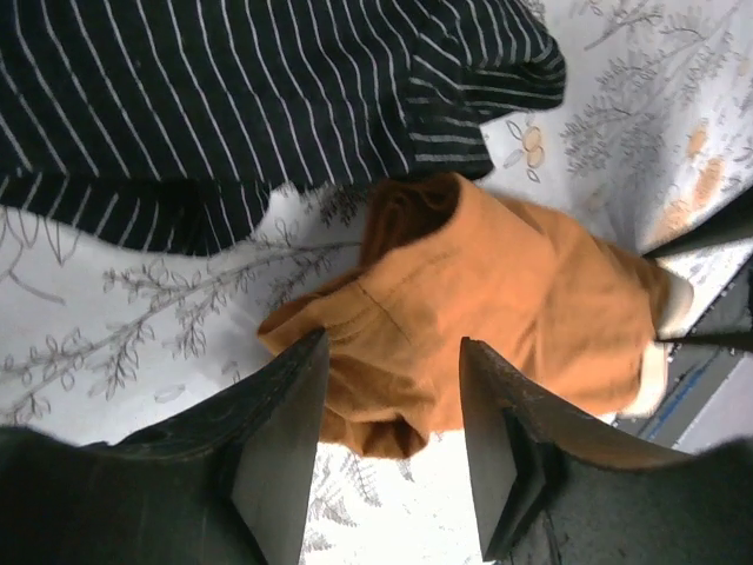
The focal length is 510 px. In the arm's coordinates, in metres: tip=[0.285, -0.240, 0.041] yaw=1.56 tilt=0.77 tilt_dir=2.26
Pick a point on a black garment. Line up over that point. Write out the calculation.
Black garment: at (120, 117)
Going straight down, the gripper lands at: (387, 346)
Error right in the picture ≈ -0.059 m
Error up in the picture ≈ 0.068 m
Picture right, in the arm's axes = (cos(yaw), sin(yaw)) = (cos(1.56), sin(1.56)) = (0.011, 1.000)
Picture up, in the arm's axes = (-sin(yaw), cos(yaw)) = (-1.000, 0.011)
Move = error right × picture right + error up × picture up = -0.059 × (0.011, 1.000) + 0.068 × (-1.000, 0.011) = (-0.069, -0.058) m
New position = tip + move = (0.285, -0.240) + (-0.069, -0.058) = (0.216, -0.298) m
Distance to move = √((-0.069)² + (-0.058)²) = 0.090 m
Lined up before moving (within 0.02 m)? 0.090 ≥ 0.02, so no
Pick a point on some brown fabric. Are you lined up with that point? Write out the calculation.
Brown fabric: at (481, 267)
Going straight down, the gripper lands at: (387, 346)
Error right in the picture ≈ 0.036 m
Error up in the picture ≈ 0.018 m
Picture right, in the arm's axes = (cos(yaw), sin(yaw)) = (cos(1.56), sin(1.56)) = (0.011, 1.000)
Picture up, in the arm's axes = (-sin(yaw), cos(yaw)) = (-1.000, 0.011)
Move = error right × picture right + error up × picture up = 0.036 × (0.011, 1.000) + 0.018 × (-1.000, 0.011) = (-0.018, 0.036) m
New position = tip + move = (0.285, -0.240) + (-0.018, 0.036) = (0.267, -0.204) m
Distance to move = √((-0.018)² + 0.036²) = 0.040 m
Lined up (within 0.02 m)? 0.040 ≥ 0.02, so no
